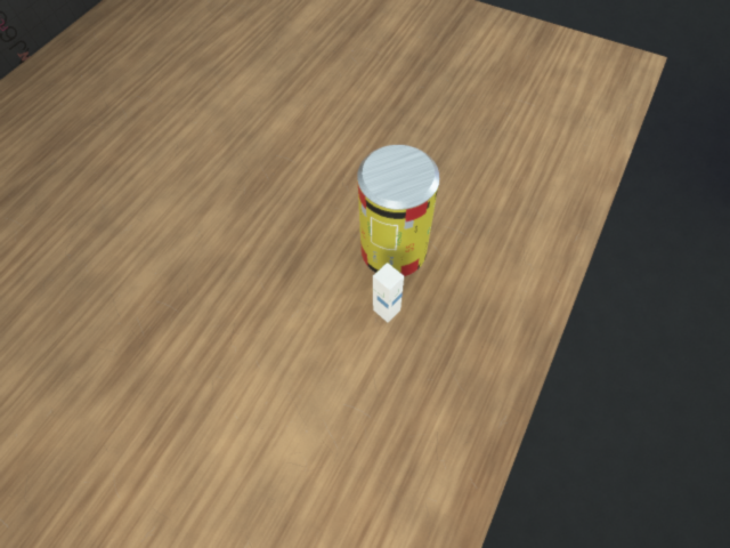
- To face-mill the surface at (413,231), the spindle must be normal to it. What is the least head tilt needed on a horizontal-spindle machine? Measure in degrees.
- 0°
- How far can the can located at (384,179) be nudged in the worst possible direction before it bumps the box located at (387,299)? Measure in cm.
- 2.0cm
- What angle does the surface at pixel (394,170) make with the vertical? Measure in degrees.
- 90°
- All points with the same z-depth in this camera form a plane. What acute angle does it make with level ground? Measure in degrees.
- 29°
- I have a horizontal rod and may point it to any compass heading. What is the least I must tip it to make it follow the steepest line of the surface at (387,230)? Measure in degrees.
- 90°
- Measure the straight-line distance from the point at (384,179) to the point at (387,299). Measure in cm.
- 10.2cm
